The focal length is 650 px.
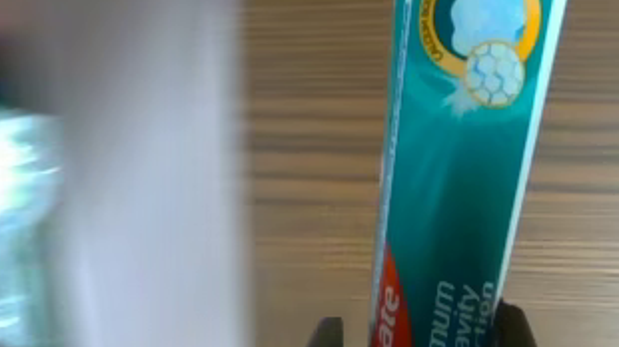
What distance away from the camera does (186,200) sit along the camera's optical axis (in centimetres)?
18.2

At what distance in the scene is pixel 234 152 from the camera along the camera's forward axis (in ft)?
0.709

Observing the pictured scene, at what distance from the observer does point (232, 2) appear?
0.201 meters

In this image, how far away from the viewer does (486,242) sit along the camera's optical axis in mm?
67

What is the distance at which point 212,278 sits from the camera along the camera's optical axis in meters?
0.205

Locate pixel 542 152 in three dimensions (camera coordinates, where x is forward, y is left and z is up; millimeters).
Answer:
(191, -71, 6)

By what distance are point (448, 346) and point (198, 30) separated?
0.431 feet

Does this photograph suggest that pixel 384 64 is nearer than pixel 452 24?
No

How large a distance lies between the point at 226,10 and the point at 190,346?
99 mm

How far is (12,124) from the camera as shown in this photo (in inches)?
7.80

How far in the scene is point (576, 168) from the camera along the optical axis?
0.189m

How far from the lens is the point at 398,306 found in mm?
73

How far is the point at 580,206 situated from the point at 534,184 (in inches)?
0.61

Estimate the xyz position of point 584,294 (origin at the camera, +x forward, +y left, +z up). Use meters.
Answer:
(0.203, -0.088, -0.039)

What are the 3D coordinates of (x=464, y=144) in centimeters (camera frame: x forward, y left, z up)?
(6.4, -1.6, 0.3)

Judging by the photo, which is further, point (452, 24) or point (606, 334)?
point (606, 334)

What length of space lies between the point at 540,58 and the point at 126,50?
4.27 inches

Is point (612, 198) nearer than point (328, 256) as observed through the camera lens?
Yes

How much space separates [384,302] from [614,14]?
0.138 metres

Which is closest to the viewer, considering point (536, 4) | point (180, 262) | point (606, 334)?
point (536, 4)

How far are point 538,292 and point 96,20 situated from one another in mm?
154

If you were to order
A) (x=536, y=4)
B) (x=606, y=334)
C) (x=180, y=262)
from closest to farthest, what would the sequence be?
(x=536, y=4)
(x=180, y=262)
(x=606, y=334)

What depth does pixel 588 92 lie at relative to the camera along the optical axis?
181mm
